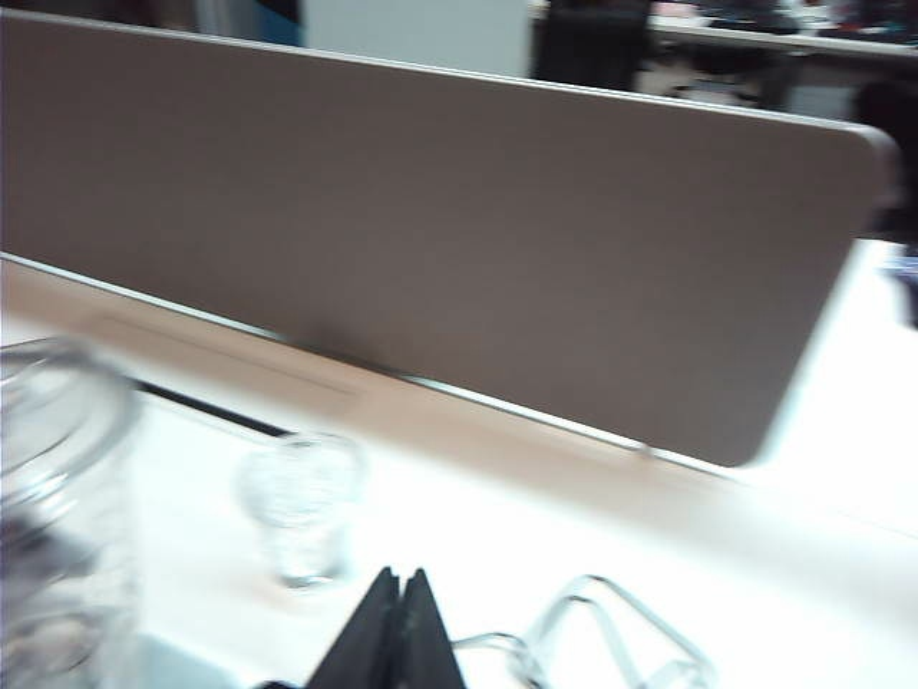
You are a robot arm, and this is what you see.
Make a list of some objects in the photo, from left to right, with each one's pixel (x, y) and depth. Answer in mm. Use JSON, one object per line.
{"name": "black office chair", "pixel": [597, 43], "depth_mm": 2913}
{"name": "brown desk divider panel", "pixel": [659, 273], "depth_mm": 547}

